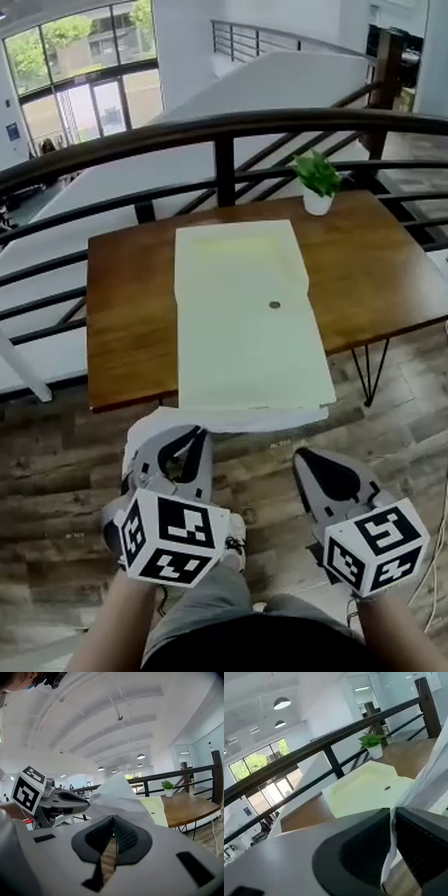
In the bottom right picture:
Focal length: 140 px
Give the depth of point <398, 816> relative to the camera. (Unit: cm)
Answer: Somewhere near 10 cm.
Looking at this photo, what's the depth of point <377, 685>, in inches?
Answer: Its depth is about 143 in.
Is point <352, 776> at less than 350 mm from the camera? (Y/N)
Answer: N
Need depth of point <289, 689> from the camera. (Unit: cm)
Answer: Roughly 459 cm from the viewpoint.
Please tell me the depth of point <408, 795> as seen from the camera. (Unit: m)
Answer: 0.11 m, roughly.
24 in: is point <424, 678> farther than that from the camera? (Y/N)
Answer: Y
